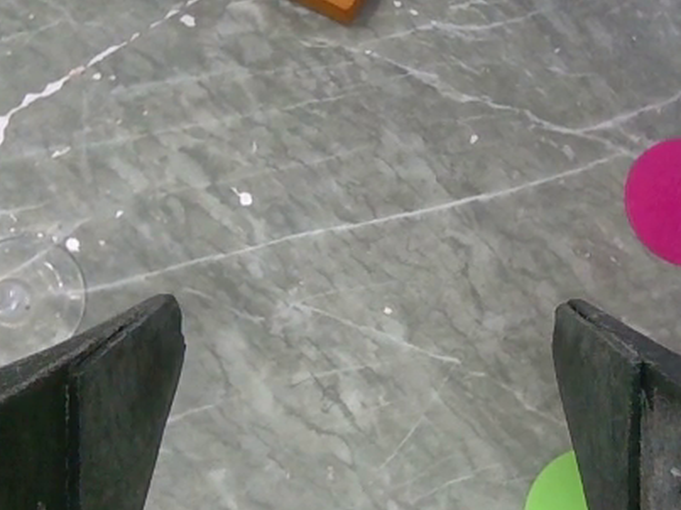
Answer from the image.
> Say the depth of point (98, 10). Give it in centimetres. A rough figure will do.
39 centimetres.
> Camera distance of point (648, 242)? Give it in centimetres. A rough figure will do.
36 centimetres.
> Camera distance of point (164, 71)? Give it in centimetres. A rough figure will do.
38 centimetres.
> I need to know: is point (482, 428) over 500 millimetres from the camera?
No.
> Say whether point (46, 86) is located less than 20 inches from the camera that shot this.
Yes.
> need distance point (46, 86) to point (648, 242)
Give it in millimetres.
347 millimetres.
